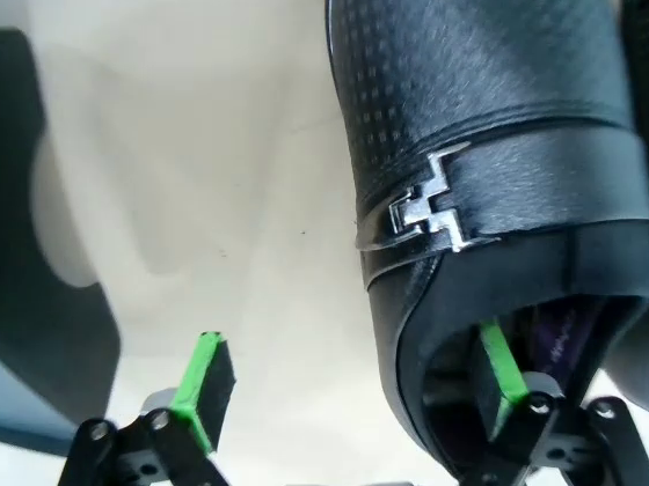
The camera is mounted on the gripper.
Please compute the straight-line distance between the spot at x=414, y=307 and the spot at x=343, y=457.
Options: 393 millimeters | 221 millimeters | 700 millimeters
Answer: 221 millimeters
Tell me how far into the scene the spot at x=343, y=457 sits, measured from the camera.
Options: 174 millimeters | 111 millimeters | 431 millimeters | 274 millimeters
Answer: 274 millimeters
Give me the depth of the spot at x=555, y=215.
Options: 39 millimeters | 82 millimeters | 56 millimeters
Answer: 82 millimeters
